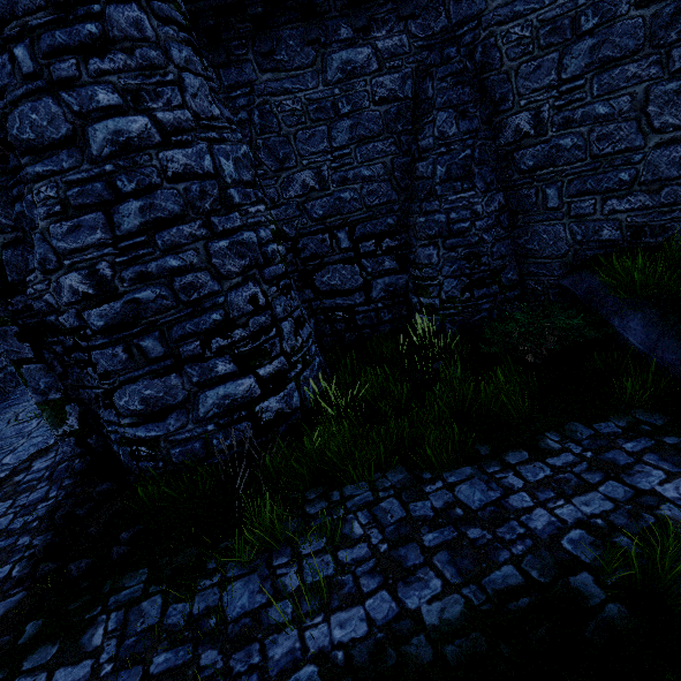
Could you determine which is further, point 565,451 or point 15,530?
point 15,530

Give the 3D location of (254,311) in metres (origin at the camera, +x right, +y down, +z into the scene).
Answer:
(-1.48, -0.51, 6.33)

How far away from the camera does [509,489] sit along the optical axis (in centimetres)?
435

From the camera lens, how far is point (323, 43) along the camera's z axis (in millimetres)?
7620

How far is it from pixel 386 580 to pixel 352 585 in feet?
1.14

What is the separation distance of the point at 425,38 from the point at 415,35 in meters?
0.23

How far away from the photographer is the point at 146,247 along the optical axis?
18.0 ft

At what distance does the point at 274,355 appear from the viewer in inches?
262

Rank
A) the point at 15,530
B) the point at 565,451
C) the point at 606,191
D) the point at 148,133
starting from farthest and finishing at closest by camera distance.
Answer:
the point at 606,191
the point at 15,530
the point at 148,133
the point at 565,451

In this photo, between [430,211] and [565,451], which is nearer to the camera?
[565,451]

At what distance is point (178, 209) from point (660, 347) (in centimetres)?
771

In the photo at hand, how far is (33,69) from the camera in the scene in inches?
190

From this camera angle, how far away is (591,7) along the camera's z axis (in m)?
6.01

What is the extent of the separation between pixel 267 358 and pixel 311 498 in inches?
101

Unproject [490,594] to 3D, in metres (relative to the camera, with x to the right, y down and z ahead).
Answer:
(1.34, 2.26, 3.36)

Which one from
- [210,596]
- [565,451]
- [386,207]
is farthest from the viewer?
[386,207]

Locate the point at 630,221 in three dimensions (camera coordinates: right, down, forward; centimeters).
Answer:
(552, -227, 687)

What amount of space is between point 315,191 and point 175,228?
4168mm

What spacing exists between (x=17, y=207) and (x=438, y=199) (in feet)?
24.6

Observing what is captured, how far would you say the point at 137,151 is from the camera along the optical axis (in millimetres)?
5177

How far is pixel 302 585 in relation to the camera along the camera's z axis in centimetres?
351

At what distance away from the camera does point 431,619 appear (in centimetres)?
328
